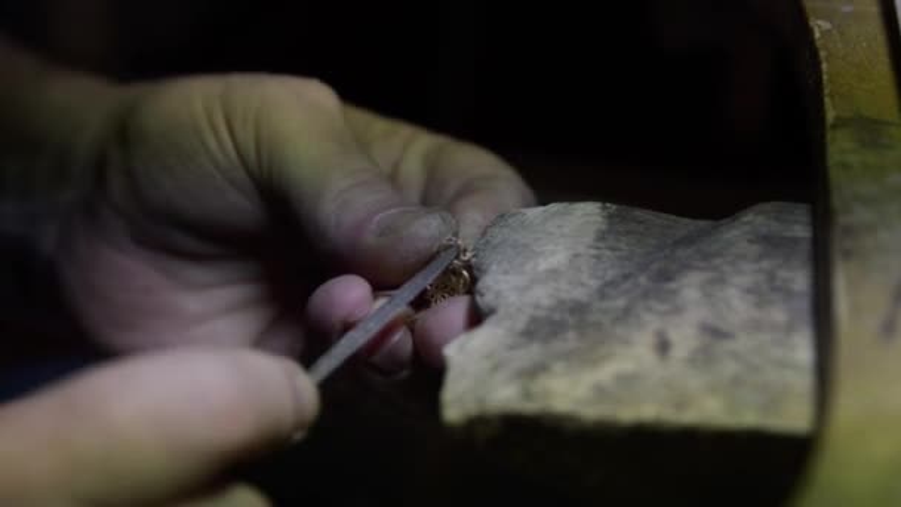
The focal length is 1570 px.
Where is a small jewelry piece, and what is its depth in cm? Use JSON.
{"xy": [452, 277], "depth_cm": 39.2}
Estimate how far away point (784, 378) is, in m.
0.303
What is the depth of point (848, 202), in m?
0.328
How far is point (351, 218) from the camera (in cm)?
40.9
